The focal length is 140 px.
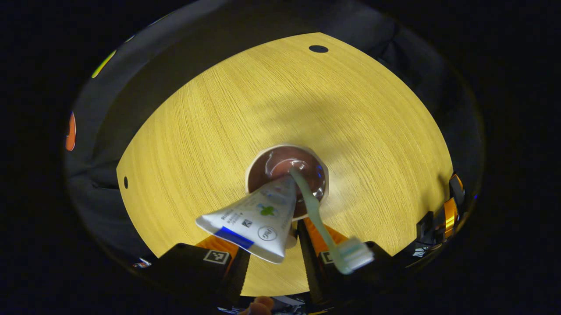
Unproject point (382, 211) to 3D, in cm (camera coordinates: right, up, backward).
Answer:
(22.9, -12.5, -22.9)

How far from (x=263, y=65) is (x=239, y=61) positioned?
6.6 cm

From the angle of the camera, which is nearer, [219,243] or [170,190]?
[219,243]

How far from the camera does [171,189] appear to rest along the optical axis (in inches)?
11.50

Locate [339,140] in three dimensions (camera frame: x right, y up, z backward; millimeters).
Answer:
(119, 47, -256)

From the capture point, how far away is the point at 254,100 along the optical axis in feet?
0.93

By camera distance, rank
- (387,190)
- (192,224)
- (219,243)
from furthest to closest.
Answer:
(192,224)
(387,190)
(219,243)

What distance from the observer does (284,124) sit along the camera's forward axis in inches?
11.14

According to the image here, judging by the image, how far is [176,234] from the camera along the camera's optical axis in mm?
290

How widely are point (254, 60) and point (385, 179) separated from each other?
447 millimetres

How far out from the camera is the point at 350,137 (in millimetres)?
252

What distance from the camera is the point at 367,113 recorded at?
0.25 m

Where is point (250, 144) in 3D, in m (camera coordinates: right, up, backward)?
(-0.061, 0.042, -0.289)

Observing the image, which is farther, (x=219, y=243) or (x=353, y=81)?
(x=353, y=81)

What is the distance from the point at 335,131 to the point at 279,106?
13.2 cm

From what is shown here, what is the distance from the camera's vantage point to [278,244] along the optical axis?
8.1 cm

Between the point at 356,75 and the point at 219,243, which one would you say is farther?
the point at 356,75

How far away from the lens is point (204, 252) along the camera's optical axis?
0.06 m

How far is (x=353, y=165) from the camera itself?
24.7 cm

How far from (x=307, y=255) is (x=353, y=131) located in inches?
10.31

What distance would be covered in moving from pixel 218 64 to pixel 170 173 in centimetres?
34.1

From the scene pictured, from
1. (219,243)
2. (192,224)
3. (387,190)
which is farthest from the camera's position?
(192,224)

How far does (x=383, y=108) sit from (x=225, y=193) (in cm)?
43.8
